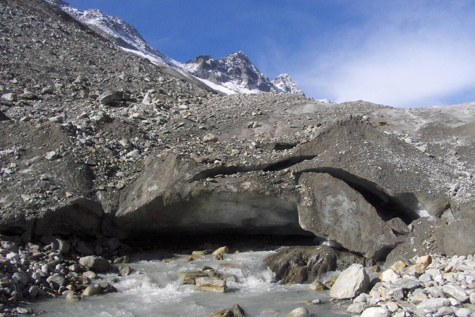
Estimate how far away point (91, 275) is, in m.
7.328
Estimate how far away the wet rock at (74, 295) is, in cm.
641.0
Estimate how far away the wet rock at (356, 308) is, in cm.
597.3
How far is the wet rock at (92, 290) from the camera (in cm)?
667.6
